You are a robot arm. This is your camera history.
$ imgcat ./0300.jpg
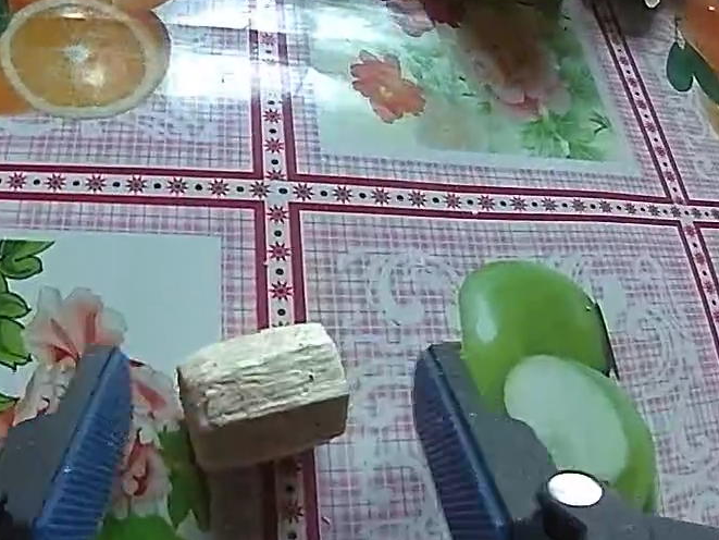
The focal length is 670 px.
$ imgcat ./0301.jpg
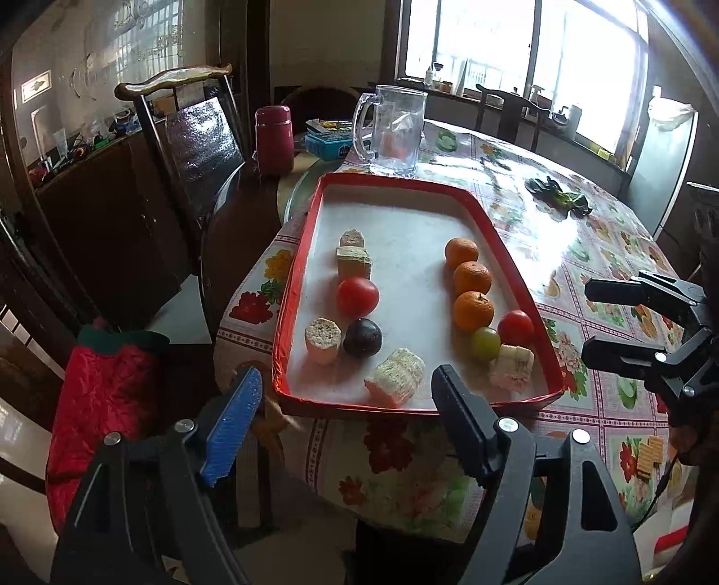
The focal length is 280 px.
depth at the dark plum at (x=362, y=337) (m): 0.181
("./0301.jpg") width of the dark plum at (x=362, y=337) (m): 0.026
